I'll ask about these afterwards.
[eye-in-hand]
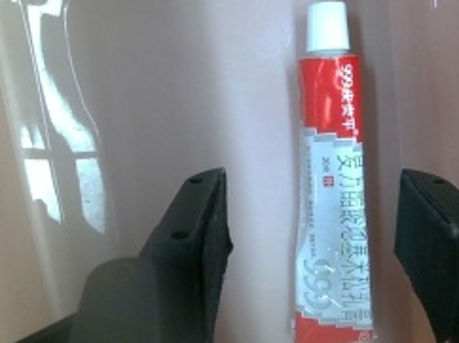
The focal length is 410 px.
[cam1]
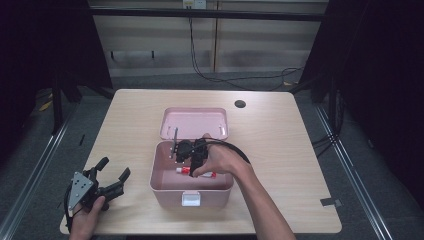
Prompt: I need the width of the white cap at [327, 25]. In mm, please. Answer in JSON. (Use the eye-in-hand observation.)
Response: {"value_mm": 13}

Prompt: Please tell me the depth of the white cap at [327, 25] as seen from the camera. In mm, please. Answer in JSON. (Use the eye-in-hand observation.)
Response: {"value_mm": 138}

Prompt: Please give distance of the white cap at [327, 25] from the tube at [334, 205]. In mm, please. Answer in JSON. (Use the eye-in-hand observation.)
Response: {"value_mm": 62}

